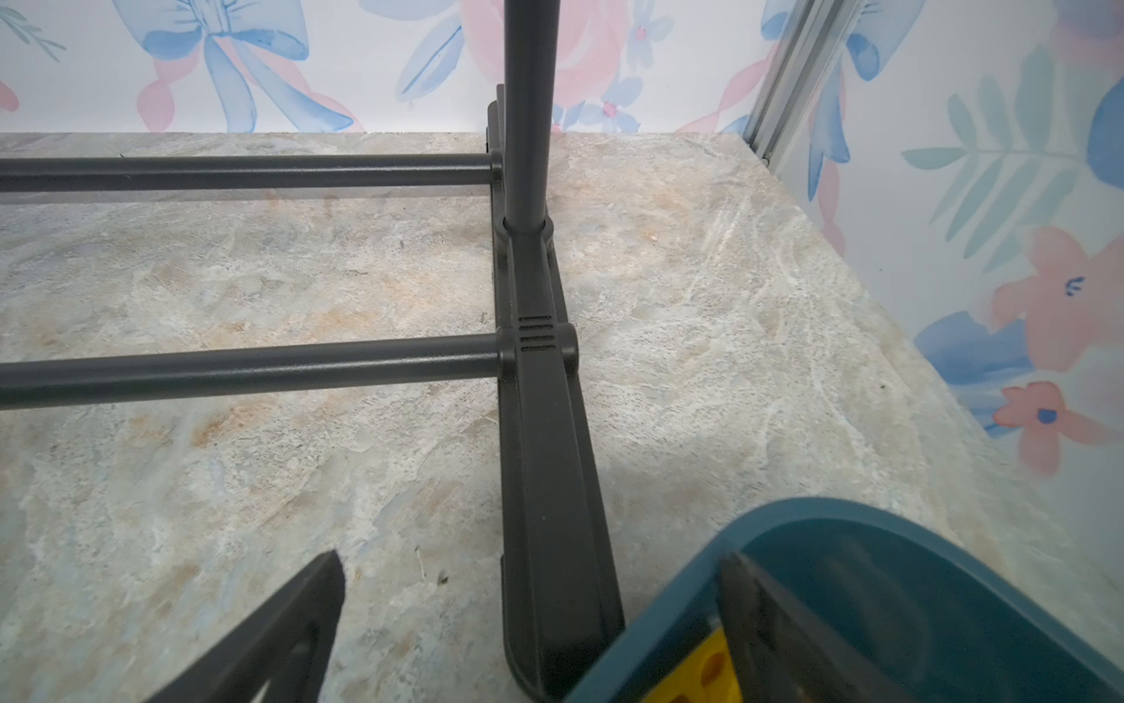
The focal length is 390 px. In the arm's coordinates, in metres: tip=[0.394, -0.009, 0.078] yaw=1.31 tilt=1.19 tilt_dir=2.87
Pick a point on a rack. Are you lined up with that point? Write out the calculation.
Rack: pixel (564, 616)
Going straight down, the gripper lands at: (537, 597)
Error right in the picture ≈ 0.007 m
Error up in the picture ≈ -0.004 m
Picture right, in the arm's axes = (cos(yaw), sin(yaw)) = (cos(1.31), sin(1.31)) = (0.258, 0.966)
Picture up, in the arm's axes = (-sin(yaw), cos(yaw)) = (-0.966, 0.258)
Move = error right × picture right + error up × picture up = 0.007 × (0.258, 0.966) + (-0.004) × (-0.966, 0.258) = (0.006, 0.006) m
Goal = tip + move = (0.394, -0.009) + (0.006, 0.006) = (0.400, -0.003) m
Distance to move = √(0.006² + 0.006²) = 0.008 m
Lined up (within 0.02 m)? 0.008 < 0.02, so yes
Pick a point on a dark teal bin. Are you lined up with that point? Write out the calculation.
Dark teal bin: pixel (919, 606)
Going straight down, the gripper lands at: (537, 597)
Error right in the picture ≈ 0.103 m
Error up in the picture ≈ -0.002 m
Picture right, in the arm's axes = (cos(yaw), sin(yaw)) = (cos(1.31), sin(1.31)) = (0.258, 0.966)
Picture up, in the arm's axes = (-sin(yaw), cos(yaw)) = (-0.966, 0.258)
Move = error right × picture right + error up × picture up = 0.103 × (0.258, 0.966) + (-0.002) × (-0.966, 0.258) = (0.029, 0.099) m
Goal = tip + move = (0.394, -0.009) + (0.029, 0.099) = (0.423, 0.090) m
Distance to move = √(0.029² + 0.099²) = 0.103 m
Lined up (within 0.02 m)? 0.103 ≥ 0.02, so no
